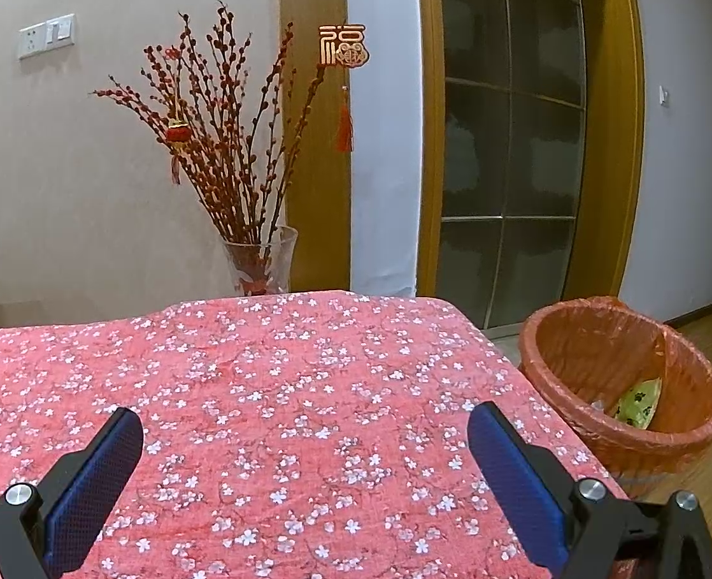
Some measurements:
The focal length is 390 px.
The surface at (139, 46) or the surface at (233, 472), farther from camera?
A) the surface at (139, 46) B) the surface at (233, 472)
=> A
Give me the depth of the surface at (327, 379).
A) 18.1 centimeters B) 4.9 centimeters C) 34.8 centimeters D) 9.4 centimeters
=> C
How far is the surface at (309, 141) from where the picture was taken?
A) 87.7 centimeters B) 50.1 centimeters C) 153.4 centimeters
=> A
So how far away from us is the surface at (539, 84) in this picture?
A) 13.8 centimeters B) 29.0 centimeters C) 61.2 centimeters D) 129.1 centimeters
=> D
Find the distance between the surface at (248, 13) and the camera.
A) 19.3 centimeters B) 37.6 centimeters C) 73.0 centimeters
=> C
